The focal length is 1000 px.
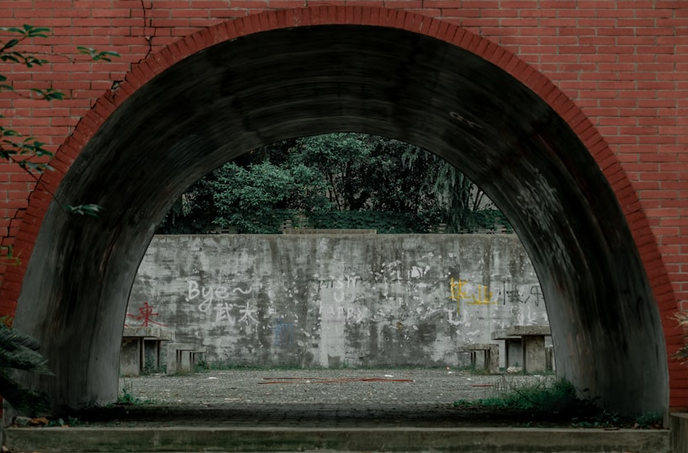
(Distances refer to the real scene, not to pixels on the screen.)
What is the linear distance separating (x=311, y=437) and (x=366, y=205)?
31945mm

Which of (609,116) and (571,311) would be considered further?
(571,311)

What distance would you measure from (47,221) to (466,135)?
495 centimetres

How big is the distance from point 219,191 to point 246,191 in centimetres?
125

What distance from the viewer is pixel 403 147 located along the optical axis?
123 ft

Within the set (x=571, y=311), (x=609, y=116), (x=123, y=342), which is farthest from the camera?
(x=123, y=342)

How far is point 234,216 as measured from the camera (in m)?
35.5

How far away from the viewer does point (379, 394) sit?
53.2 ft

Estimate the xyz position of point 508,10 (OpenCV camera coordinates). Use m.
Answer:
(1.47, -1.93, 8.89)

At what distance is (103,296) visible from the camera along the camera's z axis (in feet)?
40.4

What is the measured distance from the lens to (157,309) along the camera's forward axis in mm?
26063

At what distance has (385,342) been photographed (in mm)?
25880

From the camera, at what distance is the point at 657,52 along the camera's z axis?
895 cm

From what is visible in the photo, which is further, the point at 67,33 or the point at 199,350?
the point at 199,350

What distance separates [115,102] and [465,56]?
313 centimetres

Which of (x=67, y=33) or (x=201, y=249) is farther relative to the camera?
(x=201, y=249)

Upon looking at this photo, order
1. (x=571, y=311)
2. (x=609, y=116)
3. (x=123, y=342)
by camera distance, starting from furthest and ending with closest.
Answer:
(x=123, y=342), (x=571, y=311), (x=609, y=116)

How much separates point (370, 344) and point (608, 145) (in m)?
17.6

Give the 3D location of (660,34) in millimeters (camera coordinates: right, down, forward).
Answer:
(2838, -1724, 8970)

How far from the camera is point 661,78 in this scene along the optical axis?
29.3 feet

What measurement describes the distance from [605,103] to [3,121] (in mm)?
5345

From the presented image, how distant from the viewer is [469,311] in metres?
26.0

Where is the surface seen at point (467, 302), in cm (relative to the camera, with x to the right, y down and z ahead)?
(323, 199, 2609)
